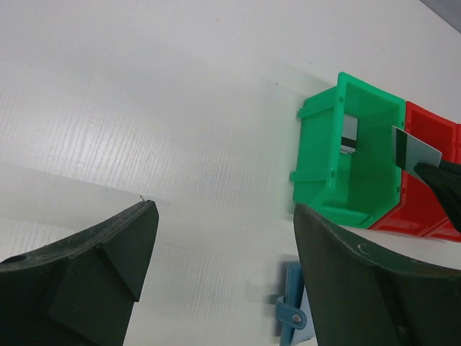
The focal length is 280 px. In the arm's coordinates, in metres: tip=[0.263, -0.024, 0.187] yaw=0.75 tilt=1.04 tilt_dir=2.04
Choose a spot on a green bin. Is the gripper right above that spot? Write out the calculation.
Green bin: pixel (353, 189)
Where the gripper would land: (162, 202)
Gap right in the picture ~ 0.277 m
Gap up in the picture ~ 0.021 m
Picture right, in the arm's axes = (cos(yaw), sin(yaw)) = (cos(0.75), sin(0.75)) = (0.732, 0.682)
Picture up, in the arm's axes = (-sin(yaw), cos(yaw)) = (-0.682, 0.732)
Move = gap right * picture right + gap up * picture up = 0.277 * (0.732, 0.682) + 0.021 * (-0.682, 0.732) = (0.188, 0.204) m
Goal = tip + move = (0.263, -0.024) + (0.188, 0.204) = (0.451, 0.180) m
Distance to move = sqrt(0.188**2 + 0.204**2) = 0.277 m
Lined up (within 0.02 m)? 0.277 >= 0.02, so no
